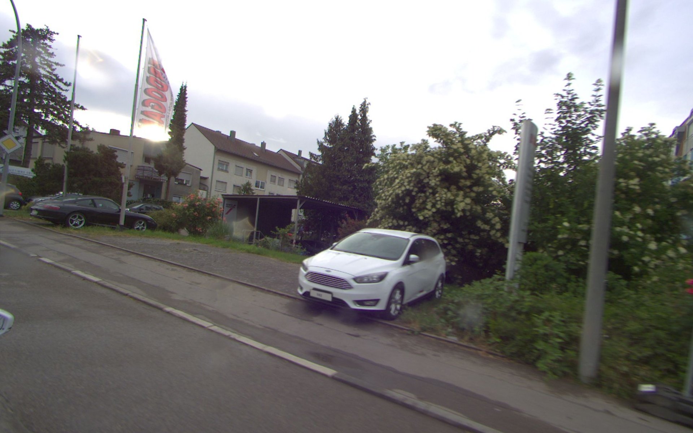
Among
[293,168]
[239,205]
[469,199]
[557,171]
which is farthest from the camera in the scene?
[293,168]

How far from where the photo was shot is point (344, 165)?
96.7 feet

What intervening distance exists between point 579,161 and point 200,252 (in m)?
10.7

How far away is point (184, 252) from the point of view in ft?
35.3

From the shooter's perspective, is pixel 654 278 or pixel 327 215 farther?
pixel 327 215

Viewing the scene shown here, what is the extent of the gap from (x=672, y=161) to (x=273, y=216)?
27.3m

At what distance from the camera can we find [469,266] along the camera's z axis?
12.4 metres

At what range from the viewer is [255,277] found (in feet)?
27.0

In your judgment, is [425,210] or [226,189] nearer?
[425,210]

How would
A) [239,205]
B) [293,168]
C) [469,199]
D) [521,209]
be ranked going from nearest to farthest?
[521,209]
[469,199]
[239,205]
[293,168]

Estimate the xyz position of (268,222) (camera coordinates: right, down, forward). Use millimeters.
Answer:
(-6943, -291, 30955)

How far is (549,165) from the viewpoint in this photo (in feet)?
26.8

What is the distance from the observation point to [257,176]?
5362cm

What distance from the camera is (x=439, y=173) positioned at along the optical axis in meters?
10.5

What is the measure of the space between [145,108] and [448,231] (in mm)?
12383

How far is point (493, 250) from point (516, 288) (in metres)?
6.30

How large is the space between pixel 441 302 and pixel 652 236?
4.59m

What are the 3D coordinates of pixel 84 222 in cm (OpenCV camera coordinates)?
(-997, -13, 1345)

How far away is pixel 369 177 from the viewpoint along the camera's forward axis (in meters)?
29.9

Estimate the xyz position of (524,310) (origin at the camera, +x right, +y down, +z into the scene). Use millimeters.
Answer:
(2498, 1148, 5040)

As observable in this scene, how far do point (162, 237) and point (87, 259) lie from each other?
6.65 meters

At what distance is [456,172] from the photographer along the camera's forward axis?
1034cm

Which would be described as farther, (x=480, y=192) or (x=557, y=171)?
(x=480, y=192)
